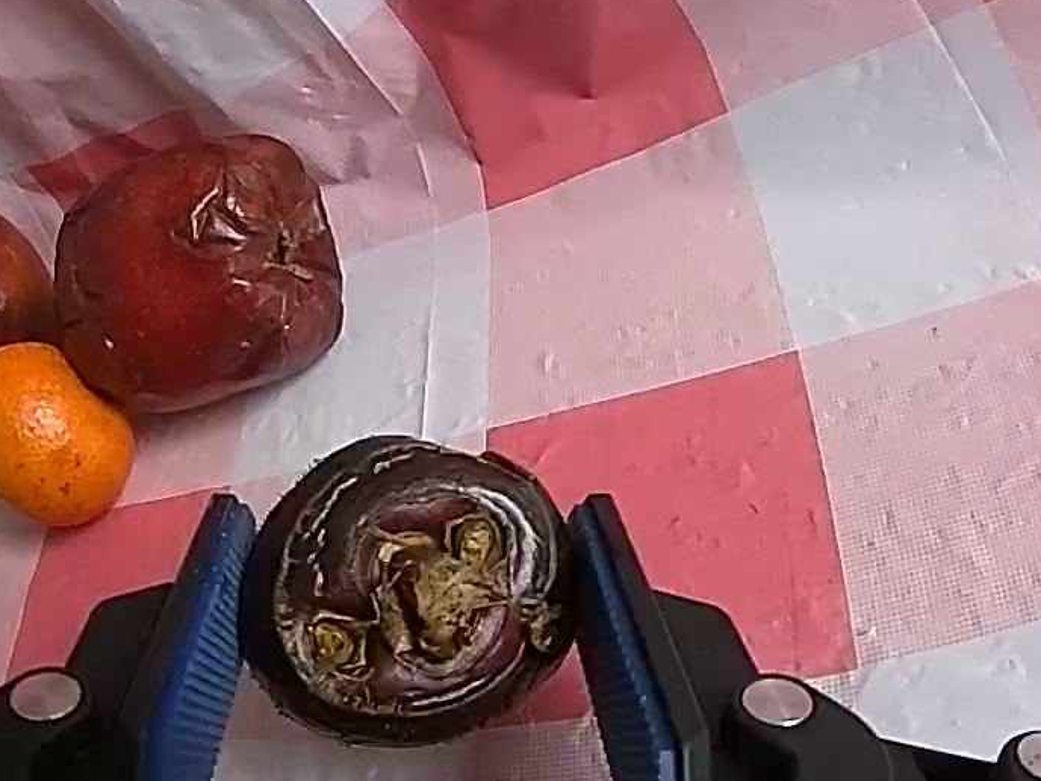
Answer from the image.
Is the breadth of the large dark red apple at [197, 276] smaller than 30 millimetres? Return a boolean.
False
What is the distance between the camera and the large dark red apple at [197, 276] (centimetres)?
17.1
